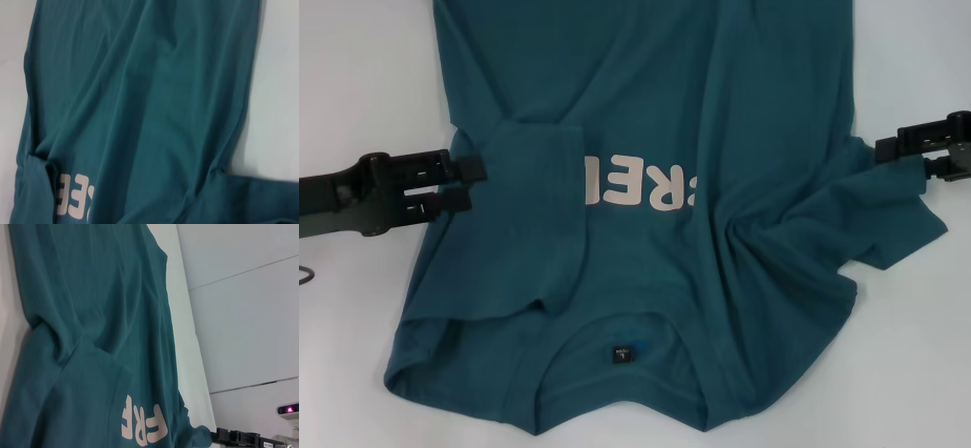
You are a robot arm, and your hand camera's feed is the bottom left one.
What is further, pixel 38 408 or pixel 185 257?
pixel 185 257

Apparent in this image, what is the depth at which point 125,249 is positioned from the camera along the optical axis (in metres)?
0.489

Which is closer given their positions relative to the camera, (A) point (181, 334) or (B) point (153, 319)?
(B) point (153, 319)

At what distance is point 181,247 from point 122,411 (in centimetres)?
92.5

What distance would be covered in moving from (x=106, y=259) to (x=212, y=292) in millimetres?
681

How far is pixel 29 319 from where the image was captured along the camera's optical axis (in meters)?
0.231

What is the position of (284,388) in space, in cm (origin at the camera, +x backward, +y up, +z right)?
(-85.5, -15.1, 41.1)

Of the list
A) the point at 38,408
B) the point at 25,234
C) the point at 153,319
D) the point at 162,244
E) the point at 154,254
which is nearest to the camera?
the point at 38,408

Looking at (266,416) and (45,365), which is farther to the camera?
(266,416)

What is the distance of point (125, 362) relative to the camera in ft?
1.219

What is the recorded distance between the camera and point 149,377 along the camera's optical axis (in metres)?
0.434

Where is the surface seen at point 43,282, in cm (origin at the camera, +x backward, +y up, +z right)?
(-23.6, 4.5, -8.5)

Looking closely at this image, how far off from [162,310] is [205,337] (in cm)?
41.1

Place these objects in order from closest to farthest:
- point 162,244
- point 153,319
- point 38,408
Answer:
point 38,408
point 153,319
point 162,244

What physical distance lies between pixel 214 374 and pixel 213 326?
165 mm

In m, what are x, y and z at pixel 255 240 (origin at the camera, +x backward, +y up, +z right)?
(-1.006, 0.343, 0.382)

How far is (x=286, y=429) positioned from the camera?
82.9 cm

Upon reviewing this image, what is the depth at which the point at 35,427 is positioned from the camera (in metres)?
0.200

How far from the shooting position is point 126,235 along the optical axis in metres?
0.512

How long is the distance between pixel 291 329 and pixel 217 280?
296mm

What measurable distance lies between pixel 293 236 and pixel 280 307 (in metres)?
0.253

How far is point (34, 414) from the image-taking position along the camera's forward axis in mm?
198

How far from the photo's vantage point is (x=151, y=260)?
622mm
